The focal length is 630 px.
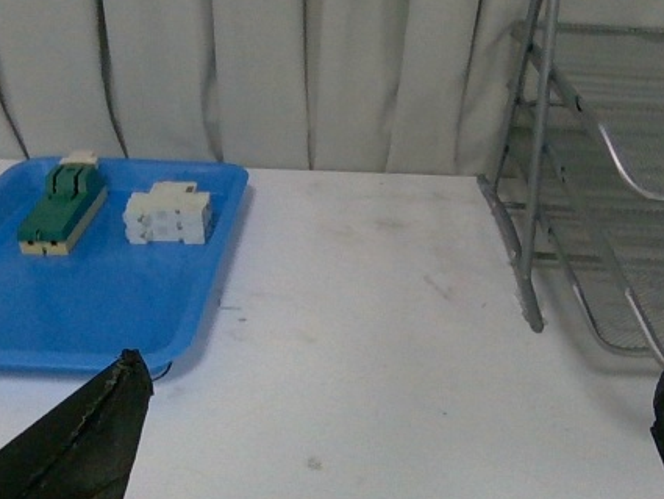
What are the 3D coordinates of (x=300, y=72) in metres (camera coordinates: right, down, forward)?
(-0.034, -0.193, 0.676)

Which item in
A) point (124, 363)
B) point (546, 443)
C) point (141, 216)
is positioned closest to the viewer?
point (124, 363)

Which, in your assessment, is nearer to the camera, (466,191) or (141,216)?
(141,216)

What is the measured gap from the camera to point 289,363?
1.564ft

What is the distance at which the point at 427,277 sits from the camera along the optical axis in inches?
22.73

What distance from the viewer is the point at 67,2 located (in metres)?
0.634

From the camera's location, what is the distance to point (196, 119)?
0.711 meters

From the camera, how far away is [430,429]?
42.7cm

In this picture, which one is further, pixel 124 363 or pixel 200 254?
pixel 200 254

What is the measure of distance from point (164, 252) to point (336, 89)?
259 mm

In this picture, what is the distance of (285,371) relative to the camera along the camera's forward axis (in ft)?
1.542

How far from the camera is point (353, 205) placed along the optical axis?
69.0 cm

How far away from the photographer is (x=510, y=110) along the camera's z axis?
2.065 ft

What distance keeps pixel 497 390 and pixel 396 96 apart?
14.51 inches

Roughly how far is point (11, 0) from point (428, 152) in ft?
1.567

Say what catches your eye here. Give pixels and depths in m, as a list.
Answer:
- rack [535,158]: 0.522 m
- green-and-cream block [63,205]: 0.605 m
- white terminal block [167,216]: 0.595 m

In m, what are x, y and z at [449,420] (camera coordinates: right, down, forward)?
(0.081, 0.118, 0.434)

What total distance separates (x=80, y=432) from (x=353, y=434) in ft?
1.181
